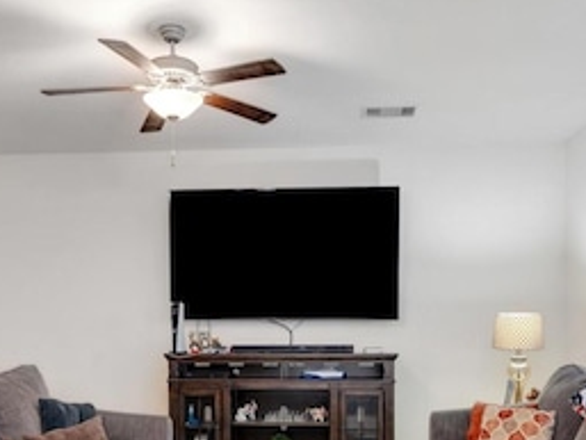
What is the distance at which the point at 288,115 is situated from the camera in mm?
4696

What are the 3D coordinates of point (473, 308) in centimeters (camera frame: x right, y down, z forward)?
(135, 69, 537)

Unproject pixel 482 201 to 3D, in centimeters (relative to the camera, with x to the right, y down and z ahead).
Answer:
(142, -11, 547)

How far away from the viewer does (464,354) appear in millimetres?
5319

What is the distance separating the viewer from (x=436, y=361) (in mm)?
5317

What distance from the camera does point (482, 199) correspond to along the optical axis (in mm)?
5476

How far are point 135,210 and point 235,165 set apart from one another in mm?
855

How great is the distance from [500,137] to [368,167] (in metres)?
0.97

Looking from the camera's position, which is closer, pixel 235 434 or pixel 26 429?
pixel 26 429

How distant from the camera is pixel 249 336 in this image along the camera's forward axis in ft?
17.7

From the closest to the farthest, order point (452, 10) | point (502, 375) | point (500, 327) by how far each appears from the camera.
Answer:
point (452, 10) < point (500, 327) < point (502, 375)

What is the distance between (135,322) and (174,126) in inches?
61.6

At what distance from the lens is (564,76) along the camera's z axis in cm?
402

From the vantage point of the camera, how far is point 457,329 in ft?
17.5

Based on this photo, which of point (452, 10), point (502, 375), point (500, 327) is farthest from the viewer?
point (502, 375)

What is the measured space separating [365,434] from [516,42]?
9.10 ft

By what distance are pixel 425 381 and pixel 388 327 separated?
1.63 ft

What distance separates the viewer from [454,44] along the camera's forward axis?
3.54 m

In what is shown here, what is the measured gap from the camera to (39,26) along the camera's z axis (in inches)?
127

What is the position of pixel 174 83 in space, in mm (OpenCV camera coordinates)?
(-508, -566, 3145)

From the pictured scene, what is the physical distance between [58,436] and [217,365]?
174 cm

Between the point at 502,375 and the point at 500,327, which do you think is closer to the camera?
the point at 500,327
